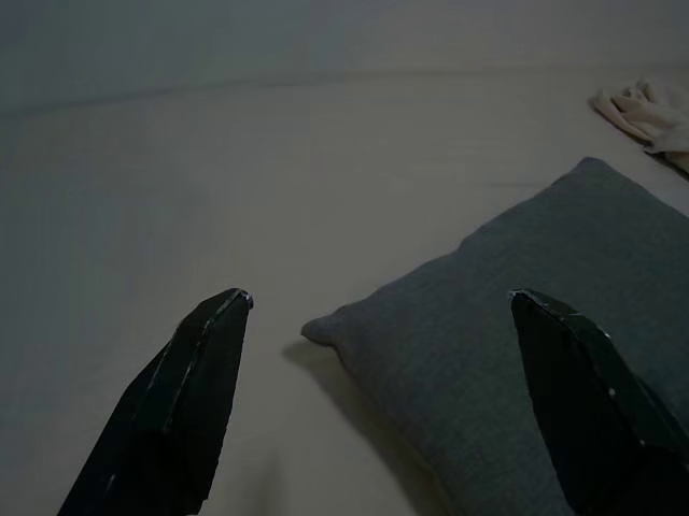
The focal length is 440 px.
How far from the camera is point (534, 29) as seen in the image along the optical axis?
86.4cm

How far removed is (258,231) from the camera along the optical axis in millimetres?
492

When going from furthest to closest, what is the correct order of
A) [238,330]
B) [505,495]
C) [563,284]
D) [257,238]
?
[257,238], [563,284], [505,495], [238,330]

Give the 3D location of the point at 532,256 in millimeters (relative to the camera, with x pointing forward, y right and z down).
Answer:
(334, 140, 0)

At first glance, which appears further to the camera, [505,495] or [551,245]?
[551,245]

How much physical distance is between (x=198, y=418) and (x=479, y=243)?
0.992 feet

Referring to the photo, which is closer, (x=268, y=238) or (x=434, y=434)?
(x=434, y=434)

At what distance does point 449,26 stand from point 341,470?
805mm

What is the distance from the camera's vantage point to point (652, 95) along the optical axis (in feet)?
2.597

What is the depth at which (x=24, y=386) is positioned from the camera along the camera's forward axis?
354 mm

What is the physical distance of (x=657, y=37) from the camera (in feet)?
3.067

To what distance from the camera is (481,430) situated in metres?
0.253

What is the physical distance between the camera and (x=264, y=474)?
1.042ft

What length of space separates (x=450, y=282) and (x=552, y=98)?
2.249ft

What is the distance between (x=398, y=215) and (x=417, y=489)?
0.307m

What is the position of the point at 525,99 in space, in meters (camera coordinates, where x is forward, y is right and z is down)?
(0.821, 0.333, -0.293)

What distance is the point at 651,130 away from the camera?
2.487 feet

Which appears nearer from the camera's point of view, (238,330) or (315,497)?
(238,330)

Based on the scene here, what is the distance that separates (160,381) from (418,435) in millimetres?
228

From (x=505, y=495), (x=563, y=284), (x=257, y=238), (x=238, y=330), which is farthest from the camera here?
(x=257, y=238)

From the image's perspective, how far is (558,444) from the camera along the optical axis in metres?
0.087

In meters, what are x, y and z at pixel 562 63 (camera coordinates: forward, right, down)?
(0.925, 0.453, -0.406)

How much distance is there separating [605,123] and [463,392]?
743 mm
